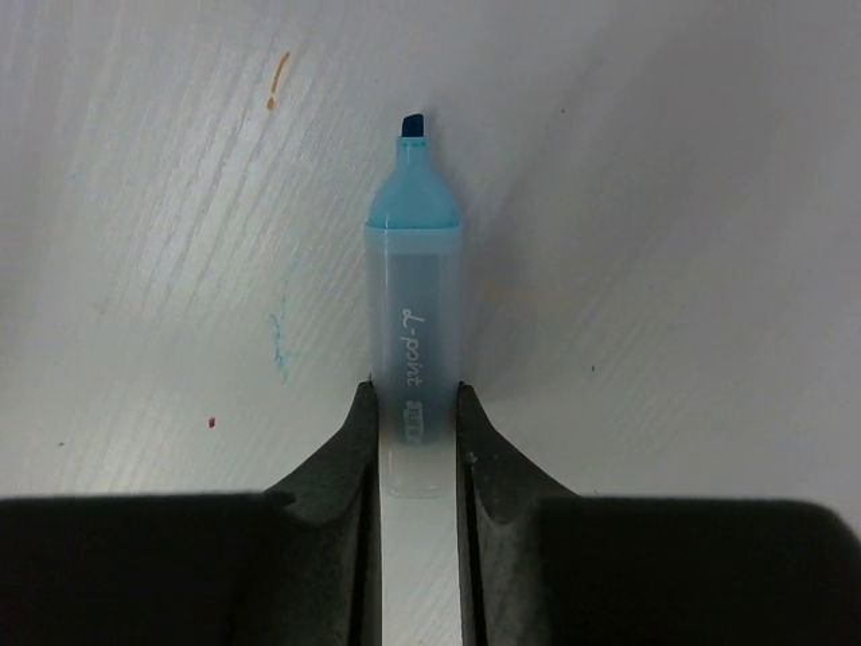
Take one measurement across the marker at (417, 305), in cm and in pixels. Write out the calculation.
Real size ≈ 2.2 cm
Opposite edges: (370, 305), (459, 305)
Apparent size = 459 − 370 = 89 px
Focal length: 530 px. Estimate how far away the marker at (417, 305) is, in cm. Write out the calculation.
Depth = focal length × real size ÷ apparent size = 530 × 2.2 ÷ 89 = 13.1 cm
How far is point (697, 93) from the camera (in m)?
0.12
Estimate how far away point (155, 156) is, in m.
0.13
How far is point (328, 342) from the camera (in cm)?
14.6
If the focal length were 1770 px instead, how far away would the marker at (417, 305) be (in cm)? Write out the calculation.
Depth = focal length × real size ÷ apparent size = 1770 × 2.2 ÷ 89 = 43.8 cm
